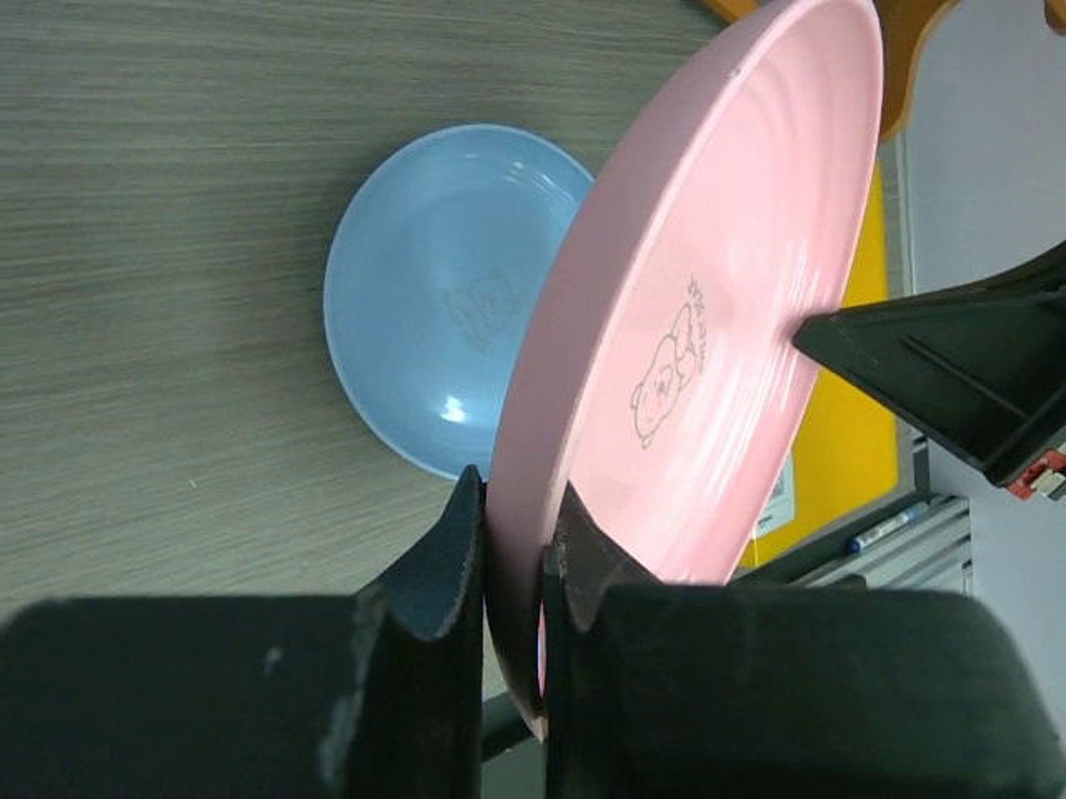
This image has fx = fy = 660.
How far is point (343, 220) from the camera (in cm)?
31.2
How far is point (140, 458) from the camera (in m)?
0.30
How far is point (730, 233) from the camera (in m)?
0.19
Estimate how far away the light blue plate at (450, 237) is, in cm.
35.3
